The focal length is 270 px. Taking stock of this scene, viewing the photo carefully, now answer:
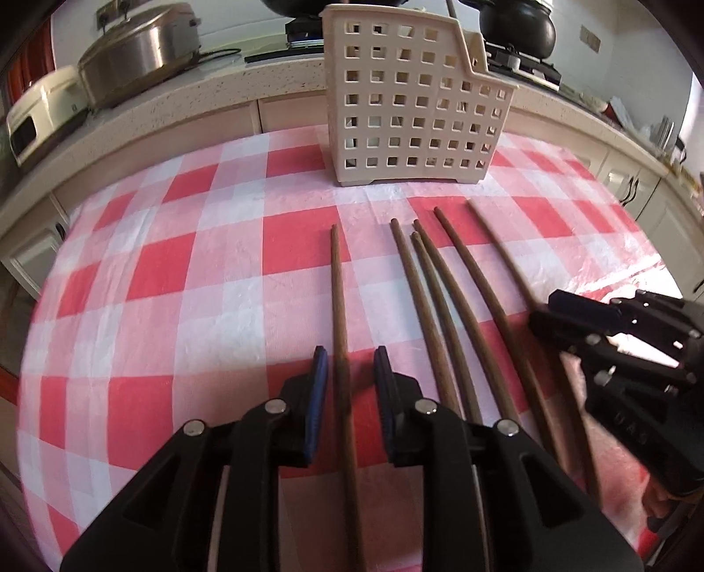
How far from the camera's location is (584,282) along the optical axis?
16.3 centimetres

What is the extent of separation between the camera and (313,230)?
185 mm

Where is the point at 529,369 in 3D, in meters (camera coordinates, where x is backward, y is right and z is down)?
(-0.123, 0.099, 0.044)

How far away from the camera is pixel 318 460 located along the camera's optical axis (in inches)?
4.09

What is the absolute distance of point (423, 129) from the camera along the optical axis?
0.578ft

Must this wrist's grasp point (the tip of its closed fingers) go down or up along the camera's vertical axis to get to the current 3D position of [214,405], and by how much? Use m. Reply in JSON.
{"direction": "down", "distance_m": 0.024}

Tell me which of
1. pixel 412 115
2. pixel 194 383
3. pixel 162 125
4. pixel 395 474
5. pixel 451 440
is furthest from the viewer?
pixel 162 125

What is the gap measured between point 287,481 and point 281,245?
0.141 meters

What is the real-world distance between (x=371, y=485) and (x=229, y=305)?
0.124m

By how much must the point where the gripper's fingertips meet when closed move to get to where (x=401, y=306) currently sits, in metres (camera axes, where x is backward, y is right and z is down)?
(-0.020, 0.028, -0.025)

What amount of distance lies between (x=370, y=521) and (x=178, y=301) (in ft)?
0.544

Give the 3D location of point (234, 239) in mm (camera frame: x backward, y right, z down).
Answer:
(-181, -84, -36)

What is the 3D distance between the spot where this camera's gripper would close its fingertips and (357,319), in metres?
0.025

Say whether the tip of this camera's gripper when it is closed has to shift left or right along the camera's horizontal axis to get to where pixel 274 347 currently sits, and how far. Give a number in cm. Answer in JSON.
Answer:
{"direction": "left", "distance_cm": 4.0}

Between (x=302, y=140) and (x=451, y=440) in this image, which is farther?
(x=302, y=140)

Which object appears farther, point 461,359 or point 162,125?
point 162,125

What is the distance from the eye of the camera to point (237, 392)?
0.121m

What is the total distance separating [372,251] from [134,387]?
175mm

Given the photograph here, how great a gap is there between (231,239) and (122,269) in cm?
10.6

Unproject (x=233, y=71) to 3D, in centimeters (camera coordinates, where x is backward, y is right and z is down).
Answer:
(-19.9, -12.5, -23.2)

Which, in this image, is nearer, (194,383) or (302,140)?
(194,383)

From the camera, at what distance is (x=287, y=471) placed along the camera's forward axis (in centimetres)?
10.0

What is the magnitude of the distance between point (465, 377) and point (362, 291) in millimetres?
74

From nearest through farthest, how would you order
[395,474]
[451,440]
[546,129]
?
[451,440]
[395,474]
[546,129]

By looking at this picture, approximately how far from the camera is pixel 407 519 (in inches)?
3.41

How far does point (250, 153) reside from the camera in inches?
10.17

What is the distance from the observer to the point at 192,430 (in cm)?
6.2
